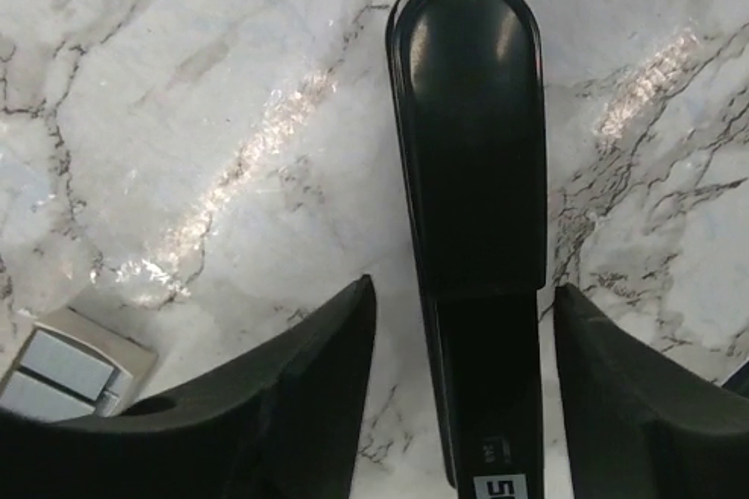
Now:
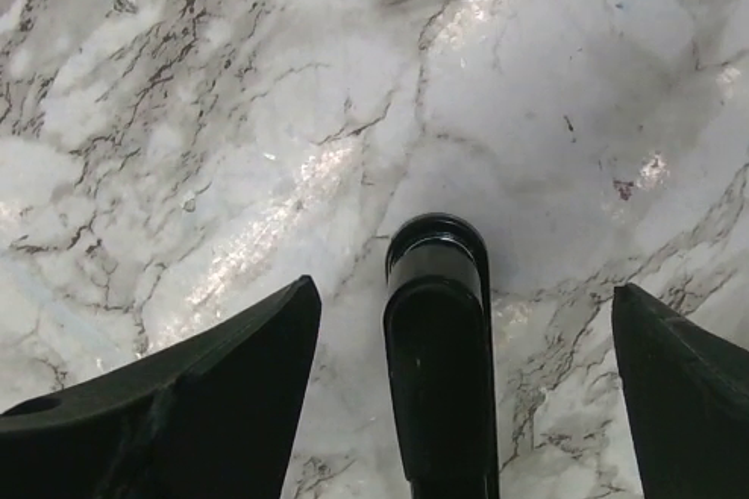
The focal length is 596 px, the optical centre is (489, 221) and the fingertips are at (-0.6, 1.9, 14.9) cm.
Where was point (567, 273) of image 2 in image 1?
[625, 58]
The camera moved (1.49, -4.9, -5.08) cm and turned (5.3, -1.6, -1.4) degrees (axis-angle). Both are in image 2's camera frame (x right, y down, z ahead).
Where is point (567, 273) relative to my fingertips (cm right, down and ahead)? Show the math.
Match in image 1: (625, 58)
Lens distortion: small
Without the rotation = (625, 58) rotated by (-5.3, 1.6, 1.4) degrees = (643, 119)
Shift in y = 119 - 273 = -154 px
Pixels from centre = 119 - 221 = -102 px
Depth = (focal length * move down - pixels from centre * move ahead) / shift = (596 * (-4.9) - (-102) * (-5.08)) / (-154) = (-2920.4 - 518.16) / (-154) = -3438.56 / (-154) = 22.3 cm
Right of the camera = (x - centre x) * depth / focal length = (567 - 489) * 22.3 / 596 = 2.9 cm
Down from the camera = (y - centre y) * depth / focal length = (273 - 221) * 22.3 / 596 = 1.9 cm
From the fingertips = (right, down, depth) - fingertips = (2.9, 1.9, 22.3) - (-0.6, 1.9, 14.9) = (3.5, 0.0, 7.4) cm
Between the fingers? no
